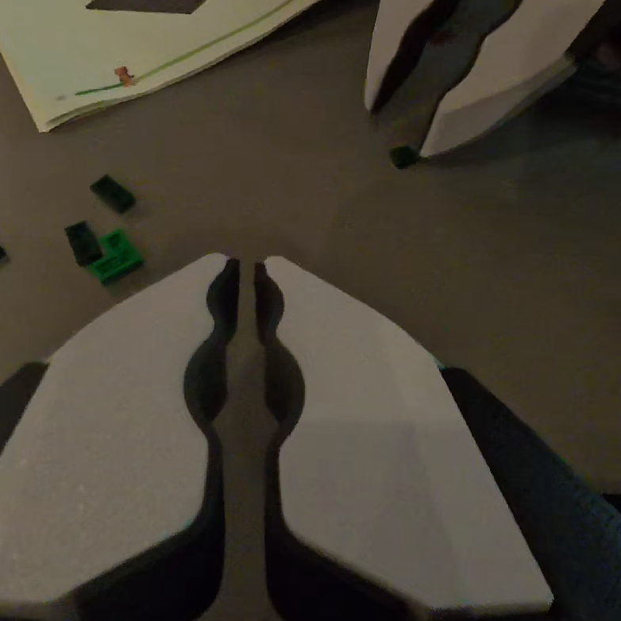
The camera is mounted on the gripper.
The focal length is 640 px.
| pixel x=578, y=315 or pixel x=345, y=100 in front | pixel x=578, y=315 |
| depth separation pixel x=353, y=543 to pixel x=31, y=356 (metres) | 0.130 |
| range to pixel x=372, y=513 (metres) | 0.074 |
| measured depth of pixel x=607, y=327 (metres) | 0.215 |
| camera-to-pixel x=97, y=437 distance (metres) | 0.080 |
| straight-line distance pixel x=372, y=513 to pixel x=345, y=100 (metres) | 0.220 |
